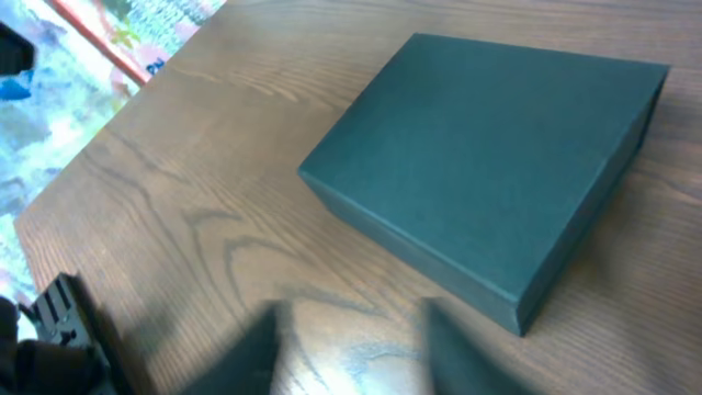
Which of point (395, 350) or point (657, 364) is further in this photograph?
point (395, 350)

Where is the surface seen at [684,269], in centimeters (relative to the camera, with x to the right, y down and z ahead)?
(21.8, 4.8, 22.8)

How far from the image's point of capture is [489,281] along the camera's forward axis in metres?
0.20

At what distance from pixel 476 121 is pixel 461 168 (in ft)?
0.13

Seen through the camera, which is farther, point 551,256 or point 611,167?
point 611,167

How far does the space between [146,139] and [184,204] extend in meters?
0.25

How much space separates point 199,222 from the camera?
464 millimetres

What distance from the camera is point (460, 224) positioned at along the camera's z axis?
22.1 centimetres

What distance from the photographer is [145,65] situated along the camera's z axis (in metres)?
1.03

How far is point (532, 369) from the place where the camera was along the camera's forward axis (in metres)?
0.23

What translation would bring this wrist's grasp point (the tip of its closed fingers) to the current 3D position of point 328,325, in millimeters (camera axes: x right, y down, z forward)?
(-17, 79, 218)

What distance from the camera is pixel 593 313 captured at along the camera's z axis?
0.24 m

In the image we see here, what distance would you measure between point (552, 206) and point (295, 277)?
239 mm

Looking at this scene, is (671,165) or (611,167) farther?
(671,165)

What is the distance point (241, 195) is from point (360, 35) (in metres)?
0.30

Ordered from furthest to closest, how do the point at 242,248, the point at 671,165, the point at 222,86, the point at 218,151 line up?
the point at 222,86 > the point at 218,151 > the point at 242,248 > the point at 671,165

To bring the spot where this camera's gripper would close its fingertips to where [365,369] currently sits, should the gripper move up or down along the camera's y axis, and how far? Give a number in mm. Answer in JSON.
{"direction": "down", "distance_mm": 102}

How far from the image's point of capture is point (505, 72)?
267 mm

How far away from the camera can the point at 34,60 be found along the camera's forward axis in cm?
20.8

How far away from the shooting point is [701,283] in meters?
0.22

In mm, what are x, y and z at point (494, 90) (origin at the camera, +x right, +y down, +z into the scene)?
(108, -78, 262)

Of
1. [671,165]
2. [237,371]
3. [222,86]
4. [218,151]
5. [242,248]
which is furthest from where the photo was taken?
[222,86]

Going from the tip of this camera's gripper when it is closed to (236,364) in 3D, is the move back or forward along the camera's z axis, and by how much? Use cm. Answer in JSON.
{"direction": "back", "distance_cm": 2.2}

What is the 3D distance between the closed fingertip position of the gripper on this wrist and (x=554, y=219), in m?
0.16

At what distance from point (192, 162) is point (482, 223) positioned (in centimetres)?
46.6

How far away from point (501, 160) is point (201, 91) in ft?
1.98

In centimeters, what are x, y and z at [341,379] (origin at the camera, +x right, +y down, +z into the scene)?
(-0.5, 14.7, 28.3)
